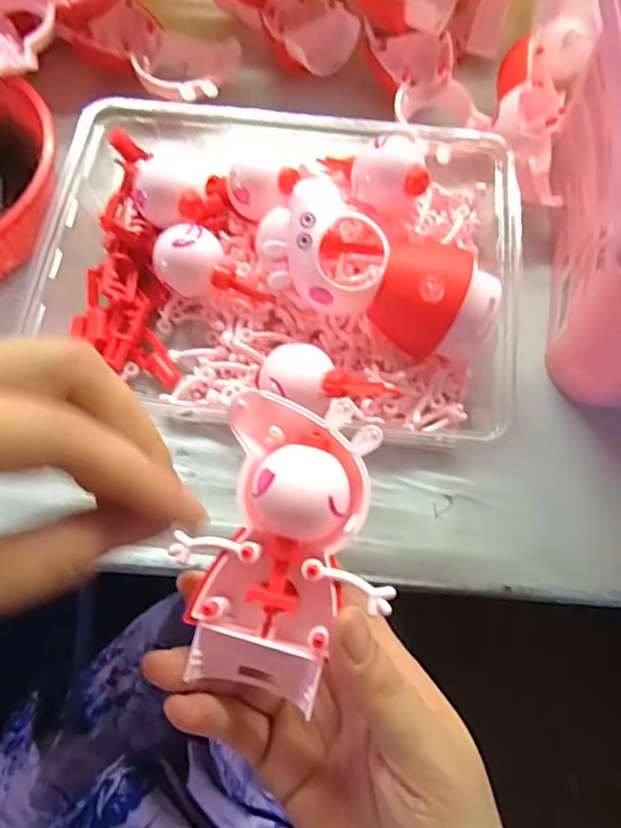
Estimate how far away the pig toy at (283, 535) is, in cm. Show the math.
Endpoints: (308, 410), (308, 720)
Actual span ≈ 11.0 cm
Span in the image = 720 − 410 = 310 px
Focal length ≈ 570 px
Distance = focal length × actual span ÷ span in the image = 570 × 11.0 ÷ 310 = 20.2 cm
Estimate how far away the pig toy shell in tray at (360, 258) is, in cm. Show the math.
Endpoints: (265, 217), (489, 330)
Actual span ≈ 11.5 cm
Span in the image = √((489 − 265)² + (330 − 217)²) = 251 px
Distance = focal length × actual span ÷ span in the image = 570 × 11.5 ÷ 251 = 26.1 cm
